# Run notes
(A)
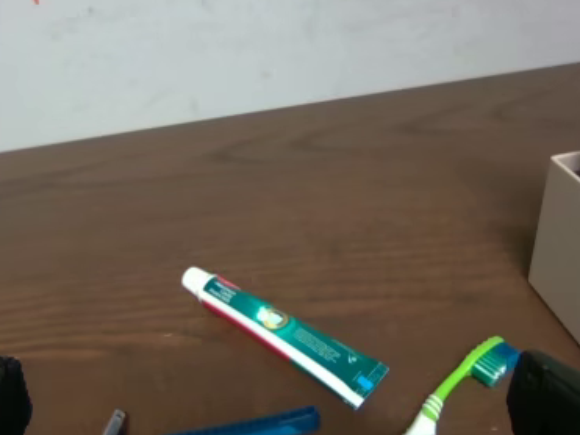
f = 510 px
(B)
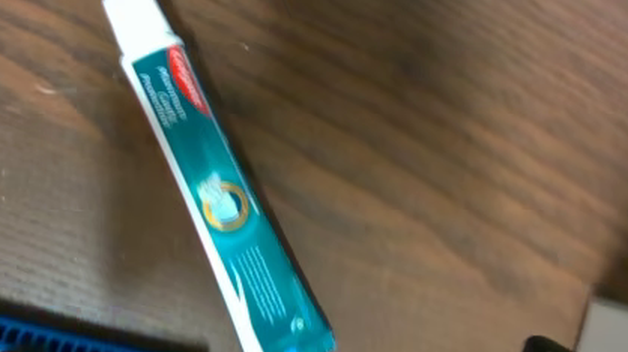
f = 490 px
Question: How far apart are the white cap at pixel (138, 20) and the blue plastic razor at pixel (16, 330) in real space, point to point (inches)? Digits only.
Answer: 4.4

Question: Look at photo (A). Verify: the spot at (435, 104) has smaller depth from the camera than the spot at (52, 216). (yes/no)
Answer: no

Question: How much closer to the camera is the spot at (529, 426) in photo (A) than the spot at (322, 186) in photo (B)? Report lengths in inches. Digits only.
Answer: 3.8

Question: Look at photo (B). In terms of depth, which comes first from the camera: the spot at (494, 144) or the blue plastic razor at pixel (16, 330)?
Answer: blue plastic razor at pixel (16, 330)

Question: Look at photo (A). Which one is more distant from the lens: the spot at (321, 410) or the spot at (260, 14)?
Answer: spot at (260, 14)

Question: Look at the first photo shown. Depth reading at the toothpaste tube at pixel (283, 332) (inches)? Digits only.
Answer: 11.8

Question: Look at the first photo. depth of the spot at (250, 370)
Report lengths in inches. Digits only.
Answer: 11.9

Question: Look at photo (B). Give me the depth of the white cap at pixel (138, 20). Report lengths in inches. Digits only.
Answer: 6.1

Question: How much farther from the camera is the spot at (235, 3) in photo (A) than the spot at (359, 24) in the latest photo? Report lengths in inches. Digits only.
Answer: 13.4

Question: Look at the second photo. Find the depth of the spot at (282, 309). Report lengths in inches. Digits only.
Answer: 6.7

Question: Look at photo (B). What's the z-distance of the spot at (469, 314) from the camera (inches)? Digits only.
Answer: 8.0

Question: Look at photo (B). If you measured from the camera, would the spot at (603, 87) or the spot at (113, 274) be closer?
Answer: spot at (113, 274)

